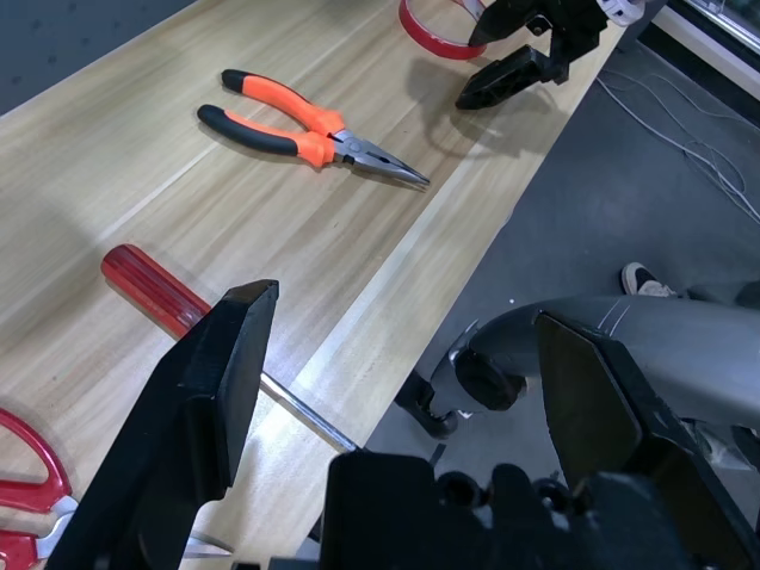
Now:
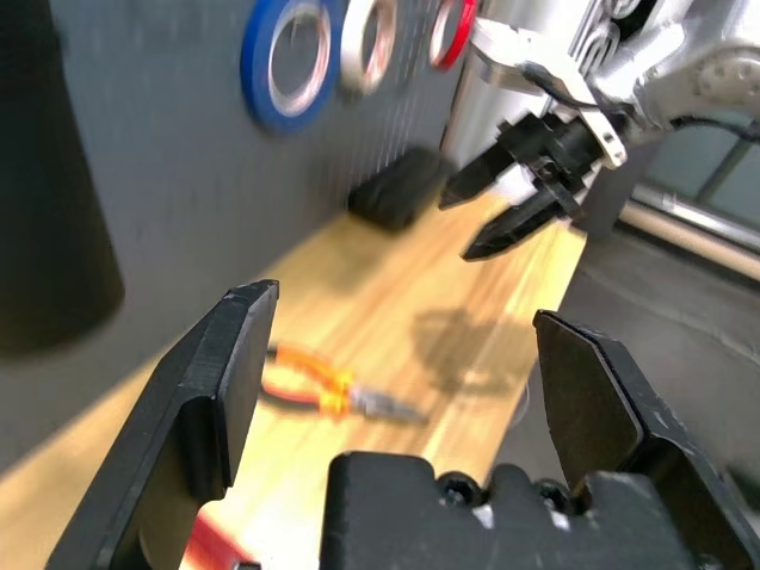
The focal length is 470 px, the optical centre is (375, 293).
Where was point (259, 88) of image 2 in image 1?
out of view
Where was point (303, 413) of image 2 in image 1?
[278, 153]
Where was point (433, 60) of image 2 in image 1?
out of view
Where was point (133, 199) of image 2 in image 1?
out of view
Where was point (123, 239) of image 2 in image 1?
out of view
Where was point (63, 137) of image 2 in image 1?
out of view
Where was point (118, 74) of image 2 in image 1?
out of view
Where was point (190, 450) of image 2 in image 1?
on the gripper
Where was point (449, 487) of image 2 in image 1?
on the gripper
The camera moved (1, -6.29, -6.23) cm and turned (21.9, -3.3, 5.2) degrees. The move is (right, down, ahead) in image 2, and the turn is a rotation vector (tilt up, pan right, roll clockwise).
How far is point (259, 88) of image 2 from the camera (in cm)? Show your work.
Match in image 1: out of view, so can't triangulate
Depth by eye ~ 34.2 cm
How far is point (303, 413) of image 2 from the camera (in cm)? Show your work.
Match in image 1: (278, 153)
Lens distortion: small
Corrected for the turn = (278, 153) rotated by (-21.9, 3.3, -5.2) degrees = (305, 345)
Shift in y = 345 - 413 = -68 px
Pixels from centre = 345 - 293 = 52 px
Depth = (focal length * move down - pixels from centre * move ahead) / shift = (470 * (-6.29) - 52 * (-6.23)) / (-68) = (-2956.3 - (-323.96)) / (-68) = -2632.34 / (-68) = 38.7 cm
